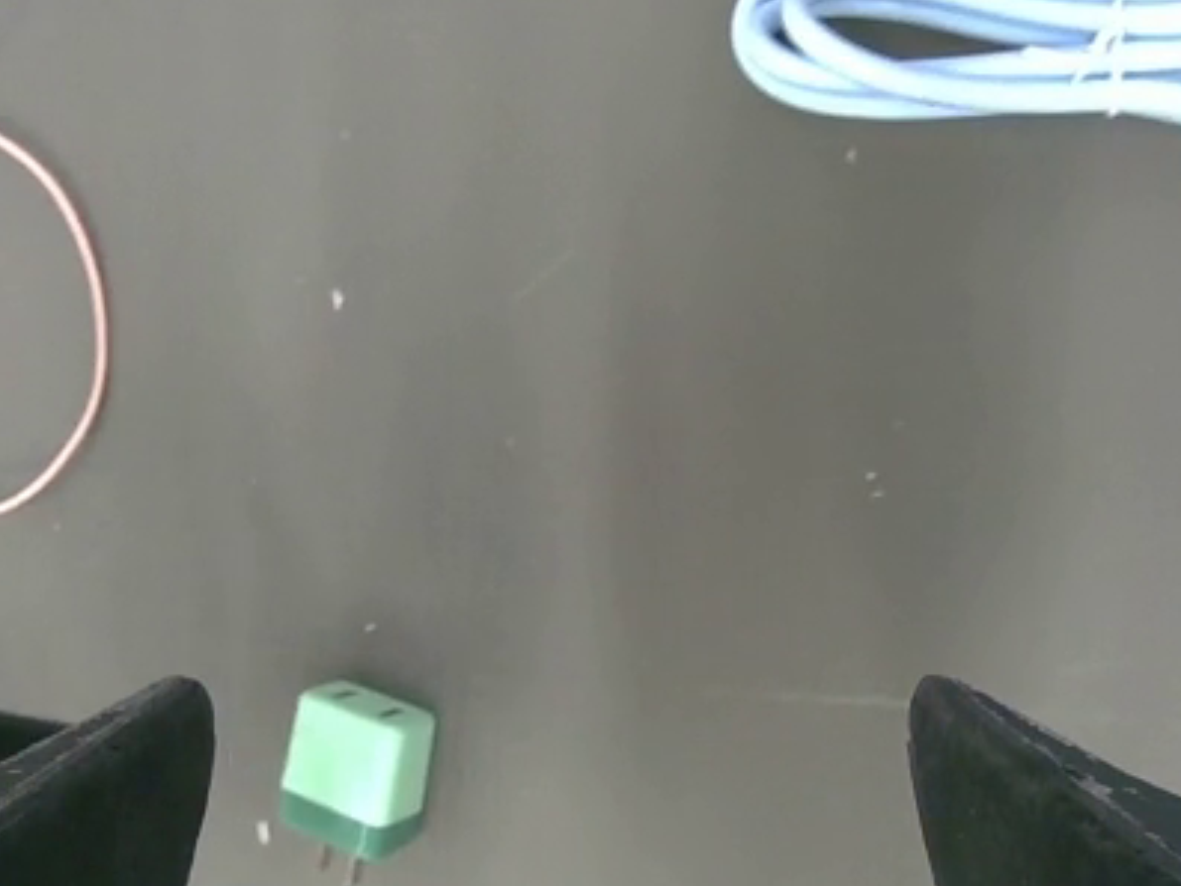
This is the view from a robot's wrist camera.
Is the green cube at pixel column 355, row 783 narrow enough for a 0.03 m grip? No
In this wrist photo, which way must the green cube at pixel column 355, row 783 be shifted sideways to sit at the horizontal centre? Right
